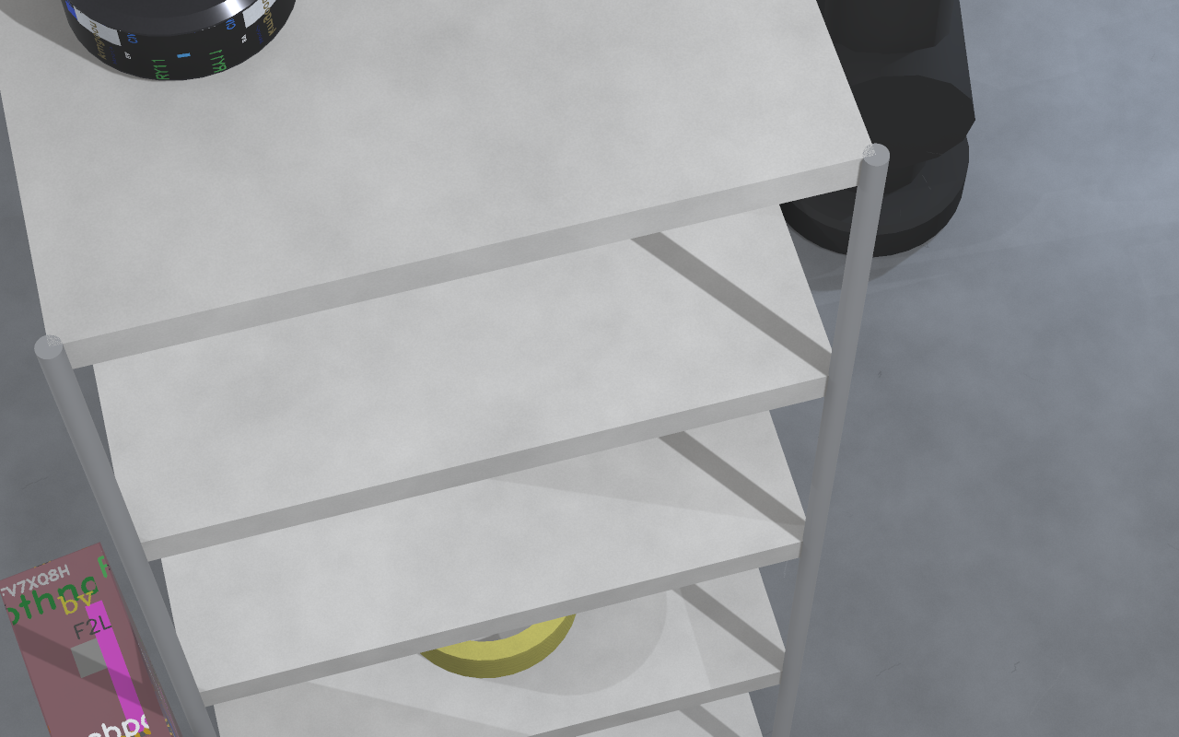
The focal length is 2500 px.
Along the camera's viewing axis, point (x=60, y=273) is 85 cm out.
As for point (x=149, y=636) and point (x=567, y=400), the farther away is point (x=149, y=636).
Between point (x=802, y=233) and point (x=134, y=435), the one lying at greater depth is point (x=802, y=233).
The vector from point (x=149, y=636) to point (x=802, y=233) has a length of 48 cm.
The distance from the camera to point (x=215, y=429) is 99 cm.
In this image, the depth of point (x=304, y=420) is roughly 99 cm.
